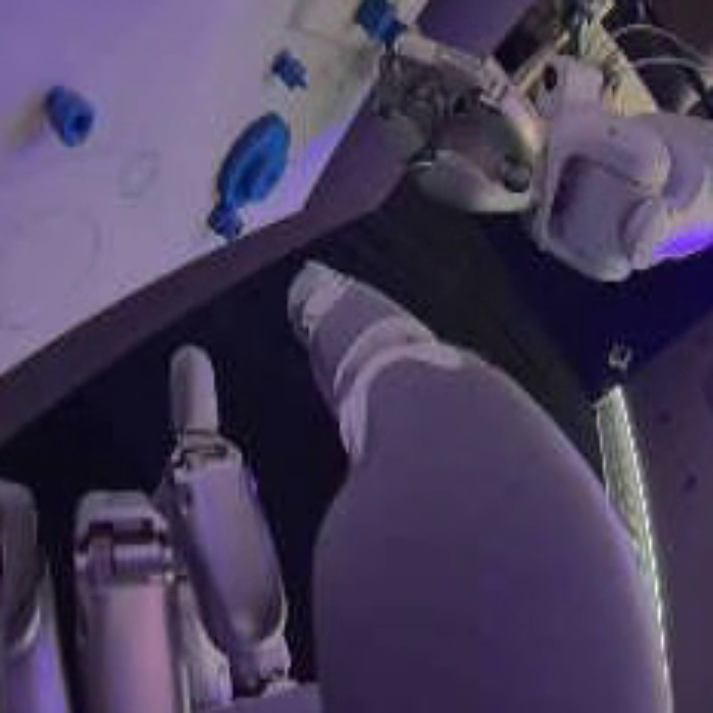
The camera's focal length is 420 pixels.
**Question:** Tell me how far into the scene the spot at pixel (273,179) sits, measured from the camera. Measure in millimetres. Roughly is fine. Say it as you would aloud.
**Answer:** Two hundred eighty millimetres

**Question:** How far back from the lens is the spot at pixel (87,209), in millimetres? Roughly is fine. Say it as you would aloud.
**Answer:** One hundred sixty-six millimetres

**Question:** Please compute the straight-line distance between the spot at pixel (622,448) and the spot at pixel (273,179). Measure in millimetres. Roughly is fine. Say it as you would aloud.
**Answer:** Two thousand five hundred sixty millimetres

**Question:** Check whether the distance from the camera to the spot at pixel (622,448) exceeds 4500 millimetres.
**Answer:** No

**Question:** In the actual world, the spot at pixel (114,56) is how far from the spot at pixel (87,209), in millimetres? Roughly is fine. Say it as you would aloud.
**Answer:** Sixty-eight millimetres

